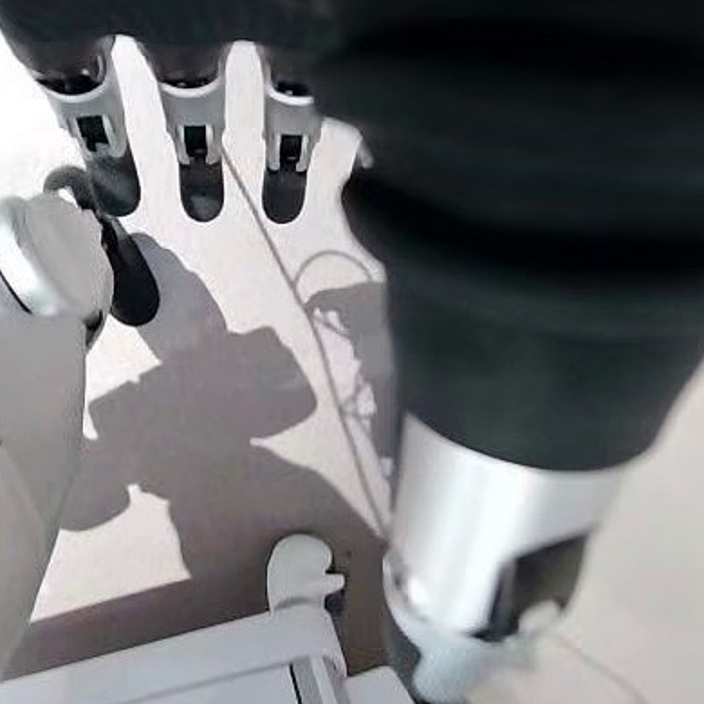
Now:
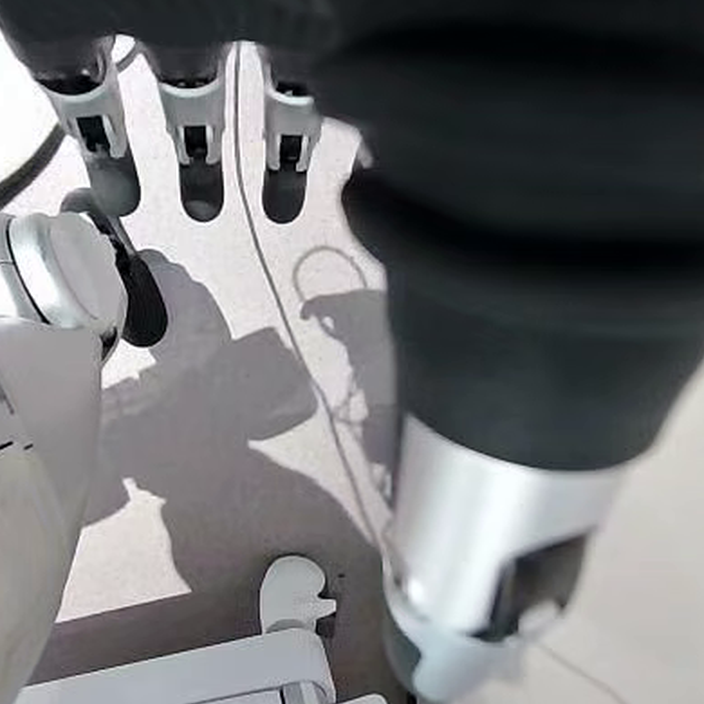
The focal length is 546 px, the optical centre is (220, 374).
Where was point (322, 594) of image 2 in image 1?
[329, 570]
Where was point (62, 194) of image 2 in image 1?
[44, 174]
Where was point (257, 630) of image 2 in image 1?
[265, 608]
